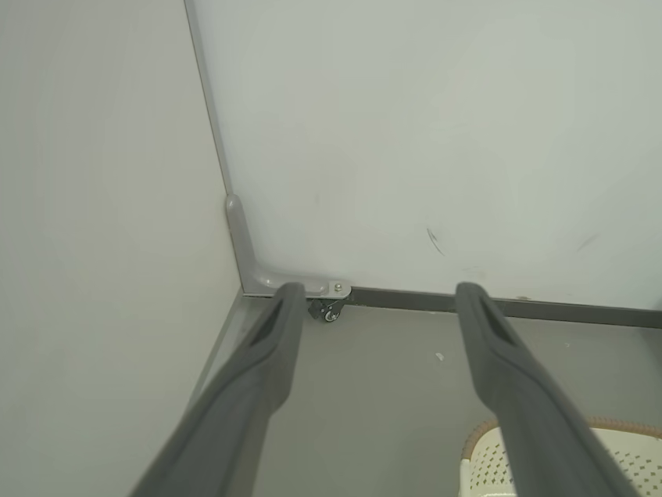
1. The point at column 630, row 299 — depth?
25.6 in
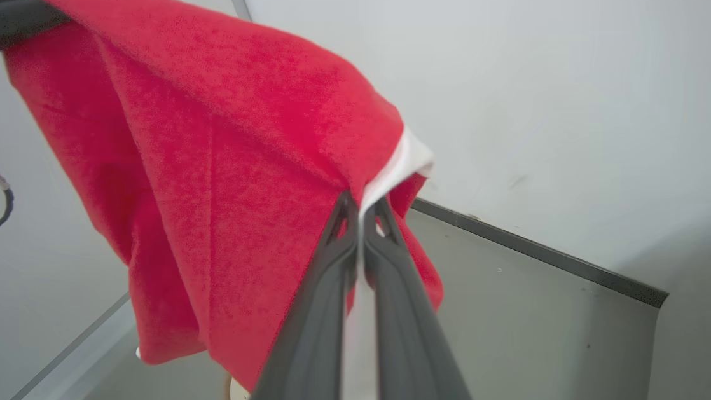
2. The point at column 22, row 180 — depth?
18.2 in
